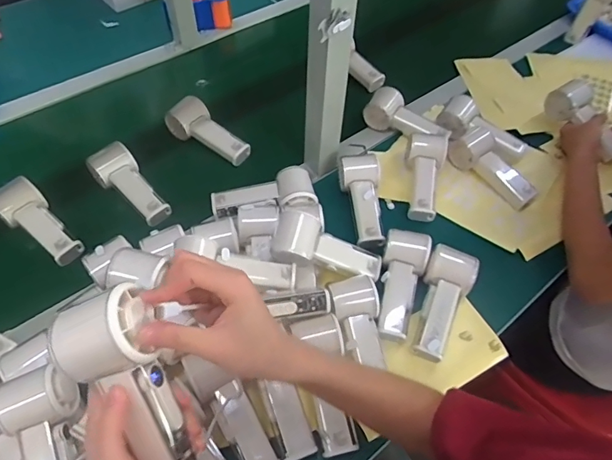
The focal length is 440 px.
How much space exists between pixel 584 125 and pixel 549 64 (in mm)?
261

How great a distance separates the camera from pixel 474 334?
22.77 inches

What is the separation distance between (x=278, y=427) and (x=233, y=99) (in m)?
0.747

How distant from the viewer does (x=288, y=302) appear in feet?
1.700

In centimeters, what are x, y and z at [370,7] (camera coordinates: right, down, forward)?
(26.7, -92.4, 184.1)

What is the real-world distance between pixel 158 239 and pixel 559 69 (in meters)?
0.895

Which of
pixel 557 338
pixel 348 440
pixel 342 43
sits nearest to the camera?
pixel 348 440

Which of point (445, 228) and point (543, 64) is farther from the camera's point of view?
point (543, 64)

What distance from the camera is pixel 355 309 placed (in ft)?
1.803

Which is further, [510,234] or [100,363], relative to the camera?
[510,234]

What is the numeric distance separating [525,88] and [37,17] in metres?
1.037

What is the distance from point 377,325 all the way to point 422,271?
0.103 m

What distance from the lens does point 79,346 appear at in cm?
30.1

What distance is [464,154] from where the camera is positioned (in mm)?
733

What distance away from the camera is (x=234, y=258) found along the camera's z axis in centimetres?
54.6

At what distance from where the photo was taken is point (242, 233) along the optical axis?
0.607 metres

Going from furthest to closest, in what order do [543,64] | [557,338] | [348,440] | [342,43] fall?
[543,64], [557,338], [342,43], [348,440]

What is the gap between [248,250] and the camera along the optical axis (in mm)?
609

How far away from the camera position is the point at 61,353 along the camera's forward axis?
0.972ft

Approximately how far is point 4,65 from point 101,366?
3.035ft

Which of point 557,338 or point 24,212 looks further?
point 557,338

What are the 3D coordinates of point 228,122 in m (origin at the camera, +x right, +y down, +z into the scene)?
(-0.171, -0.238, 0.980)

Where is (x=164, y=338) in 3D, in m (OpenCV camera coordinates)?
(-0.096, 0.073, 0.299)
